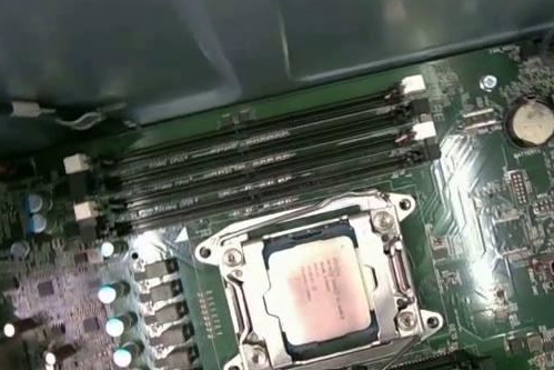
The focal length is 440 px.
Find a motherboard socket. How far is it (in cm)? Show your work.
Location: (247, 278)
Edge pixels: (229, 308), (409, 265)
Size in pixels = √((409 - 229)² + (308 - 265)²) = 185 px
True size ≈ 8.3 cm
Depth = focal length × true size / size in pixels = 440 × 8.3 / 185 = 19.7 cm
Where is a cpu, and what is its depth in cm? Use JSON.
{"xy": [321, 293], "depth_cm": 19.5}
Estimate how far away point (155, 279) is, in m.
0.200
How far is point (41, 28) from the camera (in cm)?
11.4
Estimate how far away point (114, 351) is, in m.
0.200
